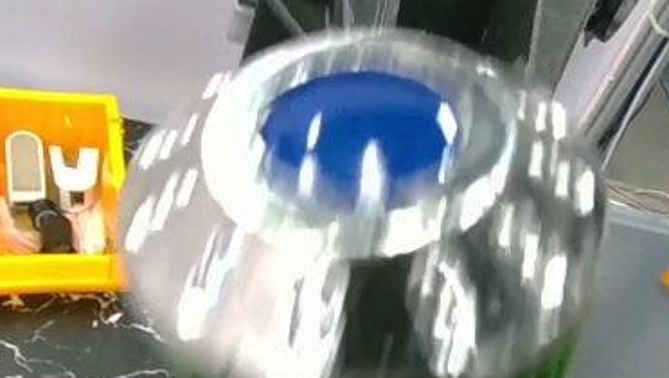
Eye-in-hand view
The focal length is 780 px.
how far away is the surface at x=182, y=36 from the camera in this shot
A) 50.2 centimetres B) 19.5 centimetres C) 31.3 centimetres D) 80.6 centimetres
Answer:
D) 80.6 centimetres
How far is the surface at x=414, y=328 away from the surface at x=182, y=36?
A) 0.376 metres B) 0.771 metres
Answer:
B) 0.771 metres
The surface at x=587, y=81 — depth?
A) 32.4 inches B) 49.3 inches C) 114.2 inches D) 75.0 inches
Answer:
A) 32.4 inches
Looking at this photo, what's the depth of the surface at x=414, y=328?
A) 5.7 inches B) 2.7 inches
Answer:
B) 2.7 inches
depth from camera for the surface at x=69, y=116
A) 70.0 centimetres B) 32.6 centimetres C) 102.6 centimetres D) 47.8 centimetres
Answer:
A) 70.0 centimetres
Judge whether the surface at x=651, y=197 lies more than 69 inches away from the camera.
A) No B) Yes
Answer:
A) No
